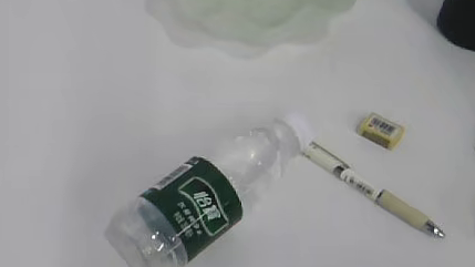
Input: Tell me the width of the bottle seen at (190, 208) in the real world. Report lengths in m. Answer in a sentence.
Output: From the image, the width of the bottle seen at (190, 208) is estimated at 0.055 meters.
Input: Sanity check: how long is the bottle seen at (190, 208) really? Report lengths in m. Answer in a sentence.
Output: Physically, the bottle seen at (190, 208) is about 0.180 meters in length.
Input: The yellow eraser seen at (375, 129) and the bottle seen at (190, 208): which one is nearer to the camera? Answer in a sentence.
Output: Of the bottle seen at (190, 208) and the yellow eraser seen at (375, 129), the one nearer the lens is the bottle.
